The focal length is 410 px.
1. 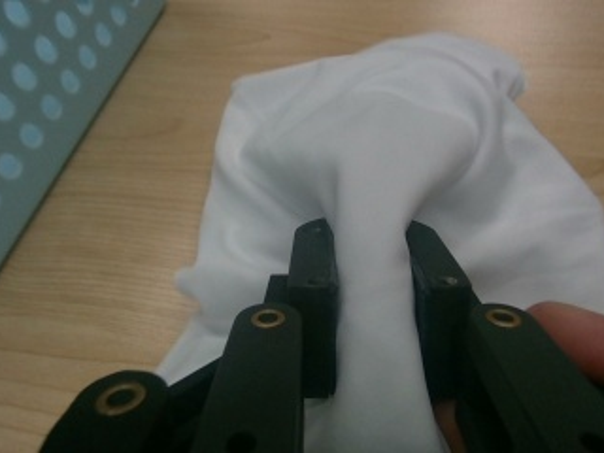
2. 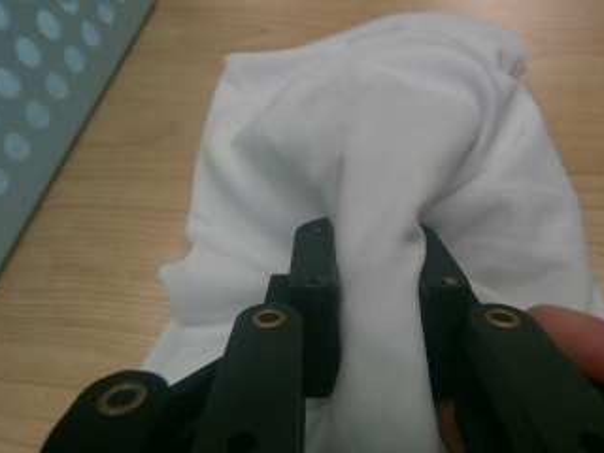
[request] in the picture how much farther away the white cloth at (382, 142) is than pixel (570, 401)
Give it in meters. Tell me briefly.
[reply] Around 0.045 m deeper.
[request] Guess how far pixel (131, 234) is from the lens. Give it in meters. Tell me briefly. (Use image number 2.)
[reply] 0.155 m.
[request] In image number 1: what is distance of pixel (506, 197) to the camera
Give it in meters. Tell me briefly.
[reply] About 0.132 m.
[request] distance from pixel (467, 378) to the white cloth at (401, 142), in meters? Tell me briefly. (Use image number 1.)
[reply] roughly 0.071 m
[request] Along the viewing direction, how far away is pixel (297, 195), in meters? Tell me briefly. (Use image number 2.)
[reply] Looks like 0.109 m.
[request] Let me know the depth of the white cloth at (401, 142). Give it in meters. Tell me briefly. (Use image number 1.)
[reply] Around 0.120 m.
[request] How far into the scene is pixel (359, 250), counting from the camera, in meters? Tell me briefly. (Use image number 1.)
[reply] Around 0.091 m.
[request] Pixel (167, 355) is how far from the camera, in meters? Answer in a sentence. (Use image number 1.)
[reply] It's about 0.128 m away.
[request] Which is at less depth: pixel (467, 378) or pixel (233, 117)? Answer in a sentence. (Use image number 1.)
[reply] The closer one is pixel (467, 378).
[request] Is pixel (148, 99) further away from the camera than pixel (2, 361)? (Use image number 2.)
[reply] Yes
